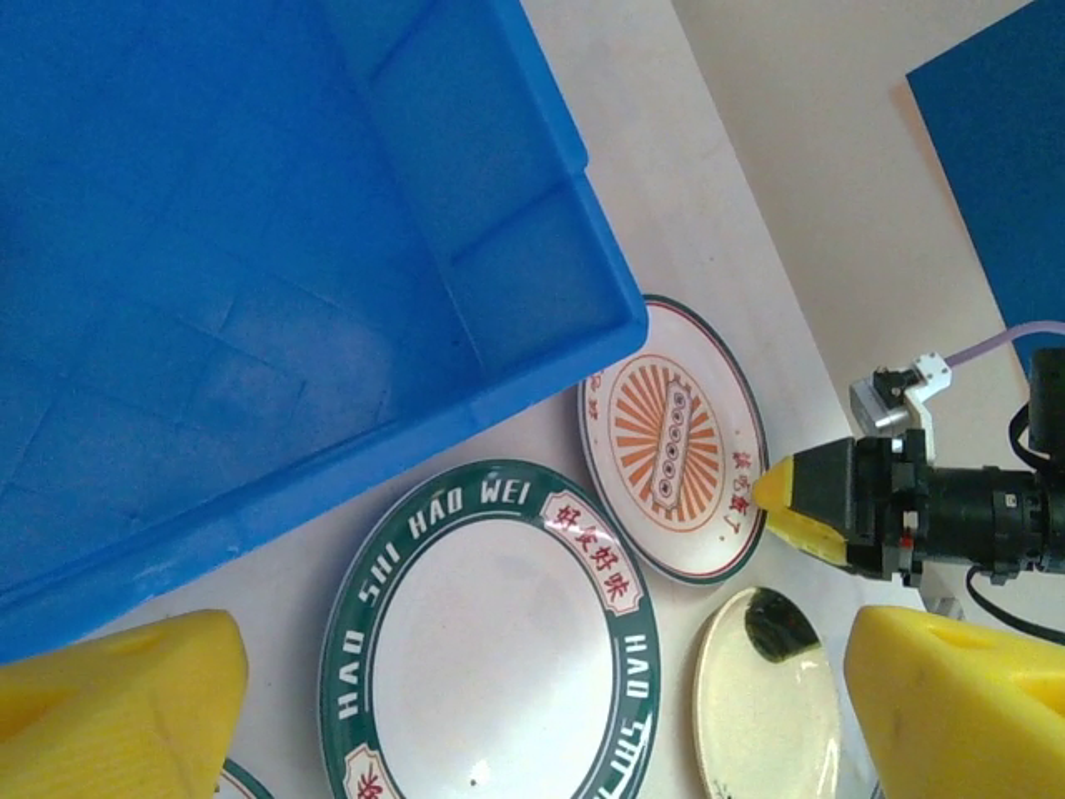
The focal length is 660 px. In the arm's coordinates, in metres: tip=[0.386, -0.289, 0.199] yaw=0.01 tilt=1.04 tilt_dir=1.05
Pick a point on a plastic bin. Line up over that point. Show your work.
Plastic bin: at (308, 245)
Going straight down, the gripper lands at: (203, 657)
Offset right in the picture ≈ 0.013 m
Offset up in the picture ≈ 0.165 m
Picture right, in the arm's axes = (cos(yaw), sin(yaw)) = (cos(0.01), sin(0.01)) = (1.000, 0.010)
Picture up, in the arm's axes = (-sin(yaw), cos(yaw)) = (-0.010, 1.000)
Move = offset right × picture right + offset up × picture up = 0.013 × (1.000, 0.010) + 0.165 × (-0.010, 1.000) = (0.011, 0.165) m
Goal = tip + move = (0.386, -0.289) + (0.011, 0.165) = (0.397, -0.124) m
Distance to move = √(0.011² + 0.165²) = 0.165 m
Lined up already (within 0.02 m)? 0.165 ≥ 0.02, so no
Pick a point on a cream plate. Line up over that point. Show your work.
Cream plate: at (493, 669)
Going straight down, the gripper lands at: (203, 657)
Offset right in the picture ≈ 0.122 m
Offset up in the picture ≈ -0.004 m
Picture right, in the arm's axes = (cos(yaw), sin(yaw)) = (cos(0.01), sin(0.01)) = (1.000, 0.010)
Picture up, in the arm's axes = (-sin(yaw), cos(yaw)) = (-0.010, 1.000)
Move = offset right × picture right + offset up × picture up = 0.122 × (1.000, 0.010) + (-0.004) × (-0.010, 1.000) = (0.122, -0.003) m
Goal = tip + move = (0.386, -0.289) + (0.122, -0.003) = (0.508, -0.292) m
Distance to move = √(0.122² + (-0.003)²) = 0.122 m
Lined up already (within 0.02 m)? 0.122 ≥ 0.02, so no
